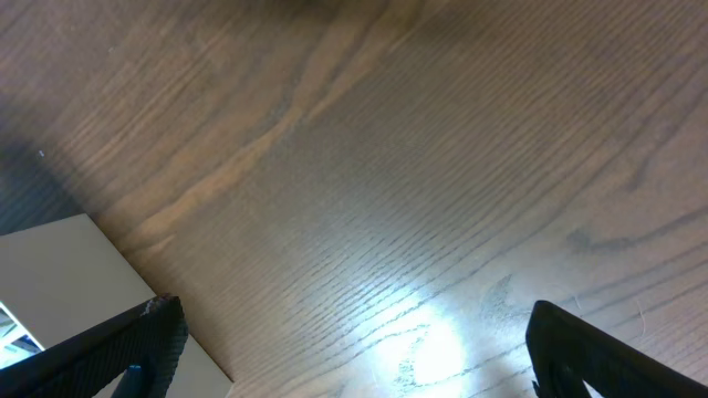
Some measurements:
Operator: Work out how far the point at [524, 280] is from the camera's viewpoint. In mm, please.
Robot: It's 267 millimetres away.
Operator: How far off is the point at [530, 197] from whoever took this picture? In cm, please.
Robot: 26 centimetres or so.
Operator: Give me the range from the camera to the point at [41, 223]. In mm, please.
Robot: It's 293 millimetres away.
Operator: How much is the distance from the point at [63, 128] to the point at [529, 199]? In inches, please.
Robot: Approximately 14 inches.
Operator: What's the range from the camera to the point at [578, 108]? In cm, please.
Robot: Around 24 centimetres.
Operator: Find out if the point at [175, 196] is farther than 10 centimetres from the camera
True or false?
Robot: true
